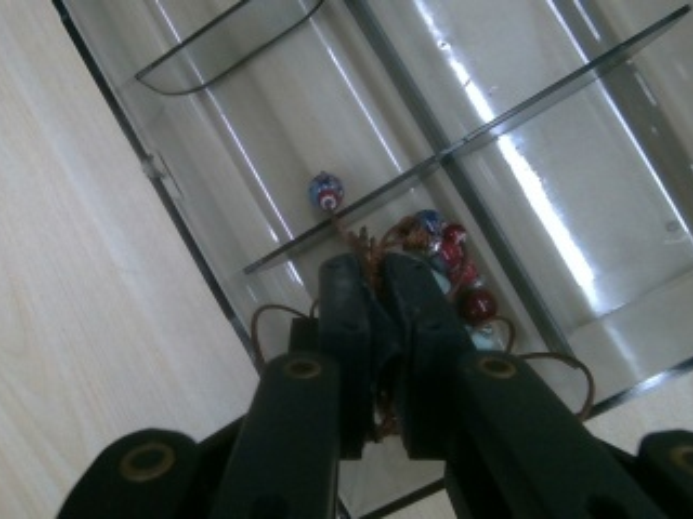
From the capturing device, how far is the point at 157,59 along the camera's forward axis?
0.480 ft

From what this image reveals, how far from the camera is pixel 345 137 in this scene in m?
0.14

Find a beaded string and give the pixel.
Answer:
(438,254)

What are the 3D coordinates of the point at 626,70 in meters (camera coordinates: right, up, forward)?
(0.077, 0.052, 0.132)

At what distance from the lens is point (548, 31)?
134 millimetres

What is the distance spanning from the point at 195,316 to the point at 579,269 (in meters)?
0.12

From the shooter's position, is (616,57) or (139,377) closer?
(616,57)

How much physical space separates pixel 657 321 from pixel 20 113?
208 mm

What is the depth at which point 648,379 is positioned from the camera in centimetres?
13.6

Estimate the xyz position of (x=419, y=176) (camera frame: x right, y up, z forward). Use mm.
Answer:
(21, 25, 140)

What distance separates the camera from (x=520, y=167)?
5.38 inches

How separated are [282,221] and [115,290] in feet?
0.20

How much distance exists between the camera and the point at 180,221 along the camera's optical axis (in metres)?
0.15

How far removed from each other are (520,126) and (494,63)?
1.9 cm

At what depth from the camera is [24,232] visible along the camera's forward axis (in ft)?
0.51

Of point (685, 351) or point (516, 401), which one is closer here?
point (516, 401)

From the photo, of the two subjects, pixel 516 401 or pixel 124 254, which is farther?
pixel 124 254

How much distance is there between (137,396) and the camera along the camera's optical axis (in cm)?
15.3
